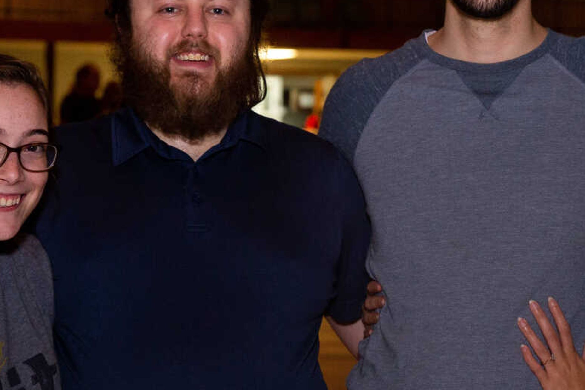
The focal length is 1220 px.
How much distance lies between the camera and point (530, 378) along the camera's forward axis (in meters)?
2.33

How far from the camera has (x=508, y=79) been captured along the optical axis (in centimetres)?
246

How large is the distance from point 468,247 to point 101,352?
727 mm

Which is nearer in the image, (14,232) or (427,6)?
(14,232)

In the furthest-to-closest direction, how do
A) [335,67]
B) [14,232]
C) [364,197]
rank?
1. [335,67]
2. [364,197]
3. [14,232]

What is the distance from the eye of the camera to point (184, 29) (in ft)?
8.09

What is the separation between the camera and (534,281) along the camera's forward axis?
7.72 feet

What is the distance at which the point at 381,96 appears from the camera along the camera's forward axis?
2543 millimetres

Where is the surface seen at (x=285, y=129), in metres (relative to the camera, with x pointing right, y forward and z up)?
(-0.01, 2.60, 0.14)

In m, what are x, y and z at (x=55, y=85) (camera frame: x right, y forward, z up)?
(-4.45, 23.31, 2.07)

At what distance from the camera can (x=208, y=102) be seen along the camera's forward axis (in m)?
2.43

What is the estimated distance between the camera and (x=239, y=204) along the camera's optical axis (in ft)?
7.90

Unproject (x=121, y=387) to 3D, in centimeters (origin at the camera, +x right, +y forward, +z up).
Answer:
(-32, 229, -36)

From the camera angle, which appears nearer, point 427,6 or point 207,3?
point 207,3

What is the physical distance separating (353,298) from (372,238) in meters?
0.18

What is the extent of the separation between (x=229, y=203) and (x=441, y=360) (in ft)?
1.68

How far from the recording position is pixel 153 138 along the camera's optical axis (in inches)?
96.5

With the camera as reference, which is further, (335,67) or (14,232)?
(335,67)

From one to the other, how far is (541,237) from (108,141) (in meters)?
0.89

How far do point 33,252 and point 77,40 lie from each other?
19438mm

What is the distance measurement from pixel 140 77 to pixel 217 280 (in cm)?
46

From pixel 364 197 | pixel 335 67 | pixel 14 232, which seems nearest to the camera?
pixel 14 232

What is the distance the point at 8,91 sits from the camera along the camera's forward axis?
2156 mm
